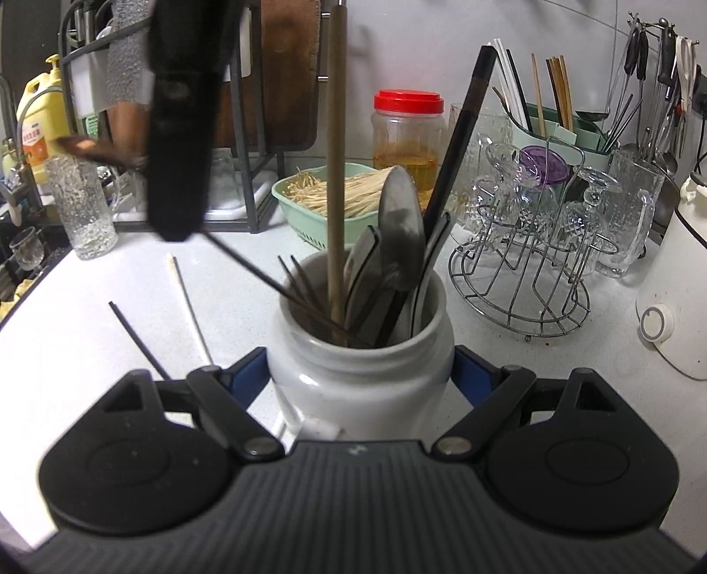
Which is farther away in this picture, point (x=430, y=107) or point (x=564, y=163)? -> Point (x=430, y=107).
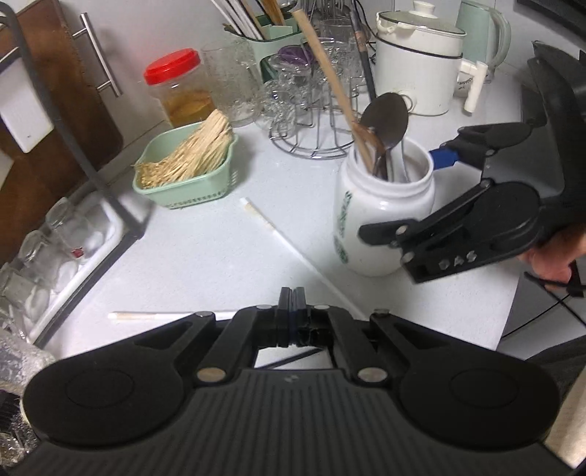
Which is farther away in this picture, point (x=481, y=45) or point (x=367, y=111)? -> Point (x=481, y=45).
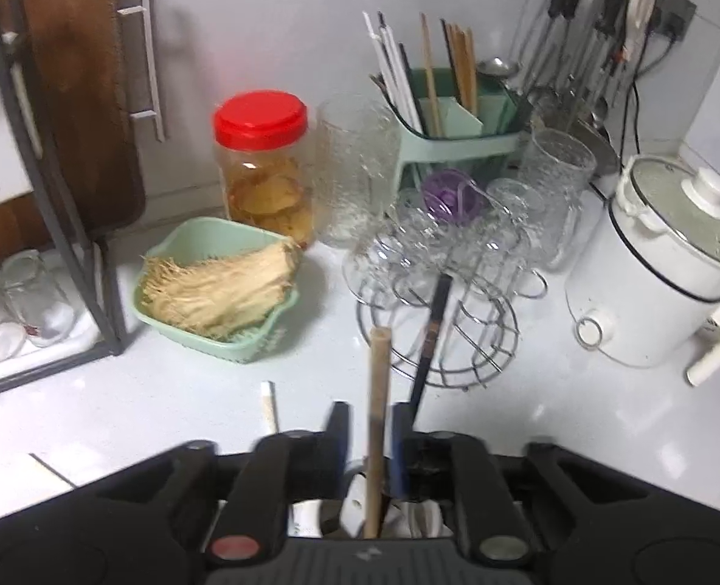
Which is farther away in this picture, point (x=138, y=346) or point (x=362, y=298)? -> Point (x=362, y=298).
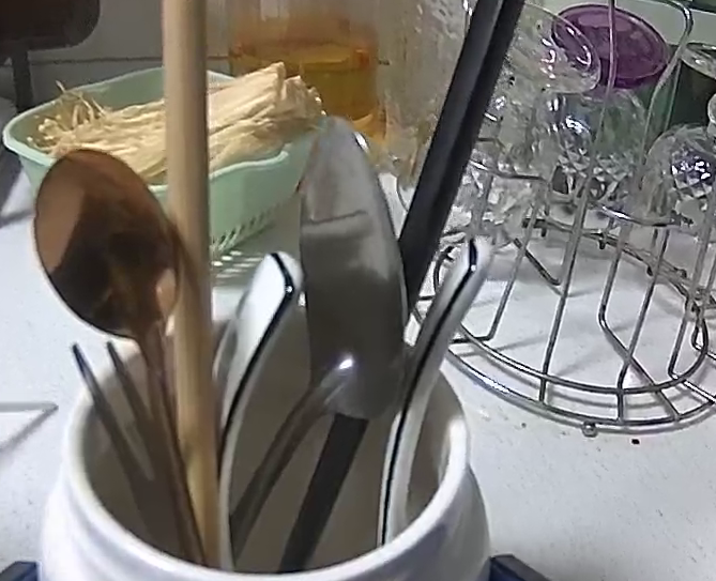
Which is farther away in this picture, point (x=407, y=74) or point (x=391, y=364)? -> Point (x=407, y=74).
